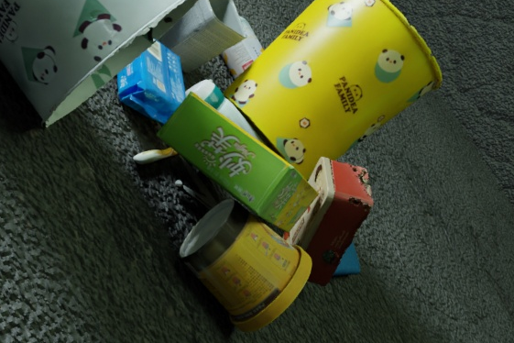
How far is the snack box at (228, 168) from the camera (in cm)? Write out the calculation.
Edges: (172, 114), (304, 212)
Real size ≈ 20.2 cm
Apparent size = sqrt((304 - 172)^2 + (212 - 114)^2) = 164 px
Focal length ≈ 840 px
Distance from the camera = focal length * real size / apparent size = 840 * 20.2 / 164 = 103.5 cm
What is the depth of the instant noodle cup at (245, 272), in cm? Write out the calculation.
Edges: (200, 219), (288, 307)
Real size ≈ 14.5 cm
Apparent size = sqrt((288 - 200)^2 + (307 - 219)^2) = 124 px
Distance from the camera = focal length * real size / apparent size = 840 * 14.5 / 124 = 98.2 cm
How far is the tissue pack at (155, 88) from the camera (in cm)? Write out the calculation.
Edges: (175, 53), (132, 109)
Real size ≈ 9.4 cm
Apparent size = sqrt((175 - 132)^2 + (109 - 53)^2) = 71 px
Distance from the camera = focal length * real size / apparent size = 840 * 9.4 / 71 = 111.2 cm
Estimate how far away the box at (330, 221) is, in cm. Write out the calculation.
Edges: (352, 164), (310, 281)
Real size ≈ 17.0 cm
Apparent size = sqrt((352 - 310)^2 + (281 - 164)^2) = 124 px
Distance from the camera = focal length * real size / apparent size = 840 * 17.0 / 124 = 115.2 cm
